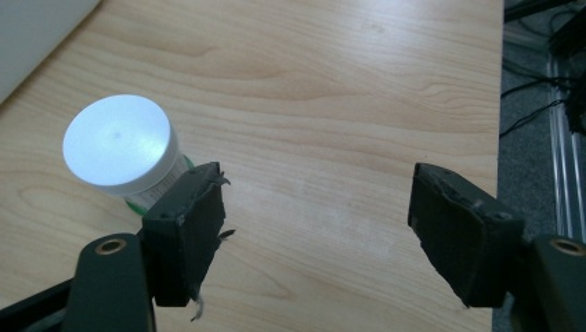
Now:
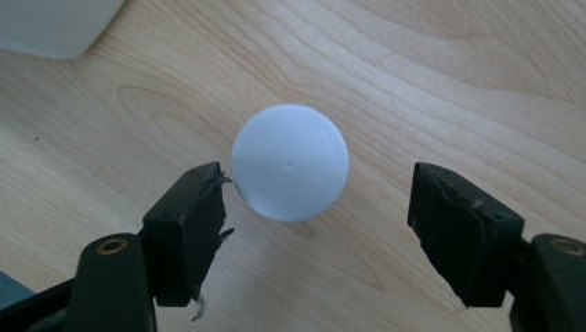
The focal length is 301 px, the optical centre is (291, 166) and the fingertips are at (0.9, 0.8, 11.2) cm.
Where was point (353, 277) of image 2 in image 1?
[257, 295]
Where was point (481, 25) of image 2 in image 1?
[284, 66]
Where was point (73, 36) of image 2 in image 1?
out of view
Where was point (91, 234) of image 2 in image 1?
out of view
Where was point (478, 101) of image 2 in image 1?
[304, 109]
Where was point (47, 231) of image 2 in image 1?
out of view
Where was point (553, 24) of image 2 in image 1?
[329, 57]
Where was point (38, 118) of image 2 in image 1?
out of view
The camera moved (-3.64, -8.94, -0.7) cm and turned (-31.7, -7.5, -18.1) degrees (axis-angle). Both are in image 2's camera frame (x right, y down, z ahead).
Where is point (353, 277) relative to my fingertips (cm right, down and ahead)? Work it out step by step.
In image 1: (257, 295)
Lens distortion: small
Corrected for the turn = (257, 295) rotated by (31.7, 7.5, 18.1) degrees = (288, 114)
Parallax in y = 114 − 277 = -163 px
Pixels from centre = 114 − 166 = -52 px
Depth = (focal length × move down − pixels from centre × move ahead) ÷ parallax = (301 × (-8.94) − (-52) × (-0.7)) ÷ (-163) = (-2690.94 − 36.4) ÷ (-163) = -2727.34 ÷ (-163) = 16.7 cm
Right of the camera = (x − centre x) × depth ÷ focal length = (353 − 291) × 16.7 ÷ 301 = 3.4 cm
Down from the camera = (y − centre y) × depth ÷ focal length = (277 − 166) × 16.7 ÷ 301 = 6.2 cm
From the fingertips = (right, down, depth) − fingertips = (3.4, 6.2, 16.7) − (0.9, 0.8, 11.2) = (2.5, 5.4, 5.5) cm
Would closing now pinch that exact spot? no
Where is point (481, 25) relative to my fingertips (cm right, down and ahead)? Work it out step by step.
In image 1: (284, 66)
Lens distortion: small
Corrected for the turn = (284, 66) rotated by (31.7, 7.5, 18.1) degrees = (413, -181)
Parallax in y = -181 − 25 = -206 px
Pixels from centre = -181 − 166 = -347 px
Depth = (focal length × move down − pixels from centre × move ahead) ÷ parallax = (301 × (-8.94) − (-347) × (-0.7)) ÷ (-206) = (-2690.94 − 242.9) ÷ (-206) = -2933.84 ÷ (-206) = 14.2 cm
Right of the camera = (x − centre x) × depth ÷ focal length = (481 − 291) × 14.2 ÷ 301 = 9.0 cm
Down from the camera = (y − centre y) × depth ÷ focal length = (25 − 166) × 14.2 ÷ 301 = -6.7 cm
From the fingertips = (right, down, depth) − fingertips = (9.0, -6.7, 14.2) − (0.9, 0.8, 11.2) = (8.1, -7.5, 3.0) cm
Would closing now pinch that exact spot? no
